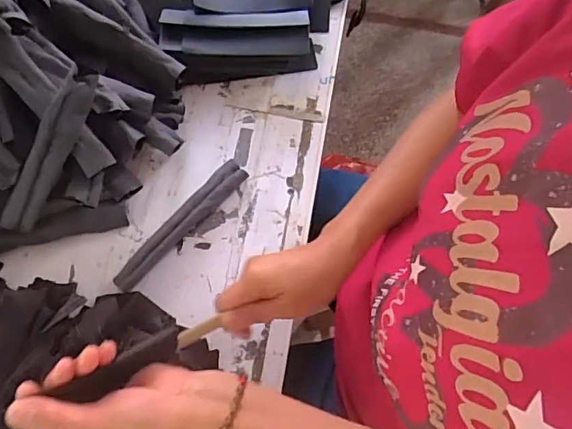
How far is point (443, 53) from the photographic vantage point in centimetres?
166.1

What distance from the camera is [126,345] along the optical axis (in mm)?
474

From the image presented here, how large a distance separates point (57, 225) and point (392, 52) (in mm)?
1370

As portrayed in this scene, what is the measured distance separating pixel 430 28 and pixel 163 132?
135.9 cm

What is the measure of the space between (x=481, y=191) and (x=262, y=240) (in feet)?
0.966

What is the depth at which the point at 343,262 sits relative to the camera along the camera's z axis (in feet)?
1.433

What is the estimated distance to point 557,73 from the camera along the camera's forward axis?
1.017 ft

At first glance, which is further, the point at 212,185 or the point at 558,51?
the point at 212,185

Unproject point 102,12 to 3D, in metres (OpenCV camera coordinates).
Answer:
(-0.212, -0.234, 0.571)

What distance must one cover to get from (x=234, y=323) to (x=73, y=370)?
0.138 m

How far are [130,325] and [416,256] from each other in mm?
296

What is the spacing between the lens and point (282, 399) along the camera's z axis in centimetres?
38.8

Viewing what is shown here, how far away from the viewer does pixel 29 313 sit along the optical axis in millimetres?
504

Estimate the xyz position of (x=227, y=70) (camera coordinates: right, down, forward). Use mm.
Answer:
(-72, -178, 616)

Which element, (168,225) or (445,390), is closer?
(445,390)

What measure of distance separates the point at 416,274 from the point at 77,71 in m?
0.365

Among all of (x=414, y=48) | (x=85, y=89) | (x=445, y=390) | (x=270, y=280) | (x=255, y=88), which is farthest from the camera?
(x=414, y=48)

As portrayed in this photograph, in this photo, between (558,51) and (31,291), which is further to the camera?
(31,291)

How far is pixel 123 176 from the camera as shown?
0.560 meters

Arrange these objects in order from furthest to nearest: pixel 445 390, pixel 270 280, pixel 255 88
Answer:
pixel 255 88
pixel 270 280
pixel 445 390

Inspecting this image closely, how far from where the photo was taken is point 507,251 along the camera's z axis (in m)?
0.284

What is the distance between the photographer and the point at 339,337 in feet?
1.775

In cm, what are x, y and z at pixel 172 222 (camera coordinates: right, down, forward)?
(-12.4, 0.9, 53.9)
